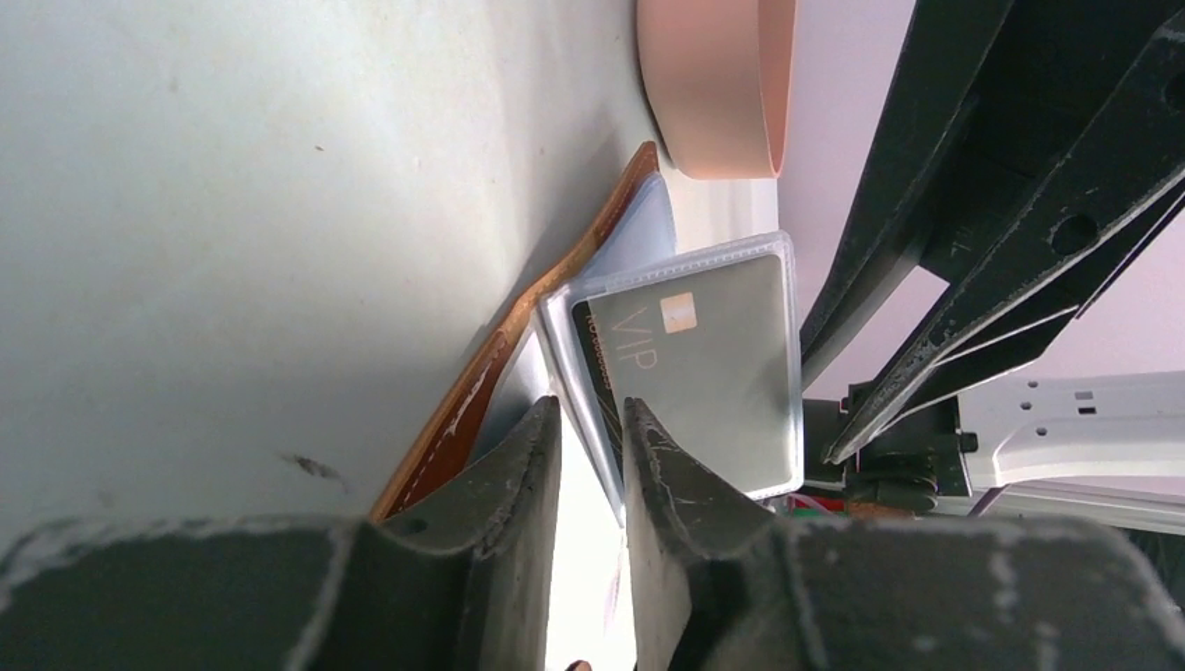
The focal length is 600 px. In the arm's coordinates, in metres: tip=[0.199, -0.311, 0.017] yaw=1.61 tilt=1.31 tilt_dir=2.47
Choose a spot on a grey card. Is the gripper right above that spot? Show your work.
Grey card: at (713, 369)
Where the gripper would land: (538, 406)
Gap right in the picture ≈ 0.024 m
Gap up in the picture ≈ 0.008 m
Picture right, in the arm's axes = (cos(yaw), sin(yaw)) = (cos(1.61), sin(1.61)) = (-0.039, 0.999)
Picture up, in the arm's axes = (-sin(yaw), cos(yaw)) = (-0.999, -0.039)
Move = gap right × picture right + gap up × picture up = 0.024 × (-0.039, 0.999) + 0.008 × (-0.999, -0.039) = (-0.009, 0.024) m
Target = tip + move = (0.199, -0.311) + (-0.009, 0.024) = (0.190, -0.287) m
Length of the move = √((-0.009)² + 0.024²) = 0.026 m
Lined up (within 0.02 m)? 0.026 ≥ 0.02, so no
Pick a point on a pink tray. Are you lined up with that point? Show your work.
Pink tray: at (713, 84)
Where the gripper would land: (538, 406)
Gap right in the picture ≈ 0.071 m
Gap up in the picture ≈ 0.100 m
Picture right, in the arm's axes = (cos(yaw), sin(yaw)) = (cos(1.61), sin(1.61)) = (-0.039, 0.999)
Picture up, in the arm's axes = (-sin(yaw), cos(yaw)) = (-0.999, -0.039)
Move = gap right × picture right + gap up × picture up = 0.071 × (-0.039, 0.999) + 0.100 × (-0.999, -0.039) = (-0.103, 0.067) m
Target = tip + move = (0.199, -0.311) + (-0.103, 0.067) = (0.096, -0.244) m
Length of the move = √((-0.103)² + 0.067²) = 0.123 m
Lined up (within 0.02 m)? 0.123 ≥ 0.02, so no
